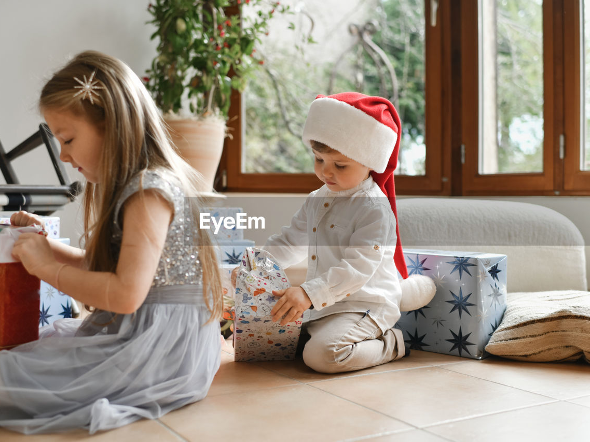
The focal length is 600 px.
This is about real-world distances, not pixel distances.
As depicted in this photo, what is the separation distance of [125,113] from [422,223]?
125cm

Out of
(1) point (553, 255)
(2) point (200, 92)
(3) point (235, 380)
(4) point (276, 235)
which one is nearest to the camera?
(3) point (235, 380)

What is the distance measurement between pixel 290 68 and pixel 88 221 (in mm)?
1852

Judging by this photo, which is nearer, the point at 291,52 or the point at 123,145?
the point at 123,145

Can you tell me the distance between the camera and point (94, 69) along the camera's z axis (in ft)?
3.46

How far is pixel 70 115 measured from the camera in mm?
1040

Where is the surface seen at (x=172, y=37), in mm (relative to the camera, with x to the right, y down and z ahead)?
(-505, -757, 2446)

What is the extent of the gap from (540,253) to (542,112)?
653 millimetres

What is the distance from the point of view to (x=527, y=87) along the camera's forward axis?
2.40 metres

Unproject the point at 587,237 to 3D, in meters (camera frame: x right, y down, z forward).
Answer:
(1.04, 0.06, 2.14)

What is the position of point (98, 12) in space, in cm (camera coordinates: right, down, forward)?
(-92, -97, 277)

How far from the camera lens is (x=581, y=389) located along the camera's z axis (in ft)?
3.93

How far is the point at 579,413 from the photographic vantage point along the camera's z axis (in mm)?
1051

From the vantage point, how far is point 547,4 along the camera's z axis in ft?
7.41

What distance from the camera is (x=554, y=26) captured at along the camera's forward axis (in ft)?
7.39

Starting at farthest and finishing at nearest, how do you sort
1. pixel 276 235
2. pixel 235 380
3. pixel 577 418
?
pixel 276 235, pixel 235 380, pixel 577 418

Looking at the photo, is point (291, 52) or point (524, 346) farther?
point (291, 52)

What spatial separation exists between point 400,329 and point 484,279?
27 centimetres

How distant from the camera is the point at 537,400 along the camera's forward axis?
1126 mm

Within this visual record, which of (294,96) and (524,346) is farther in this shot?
(294,96)

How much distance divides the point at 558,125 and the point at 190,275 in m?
1.72

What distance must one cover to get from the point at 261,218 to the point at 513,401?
1482 millimetres

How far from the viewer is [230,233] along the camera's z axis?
183cm
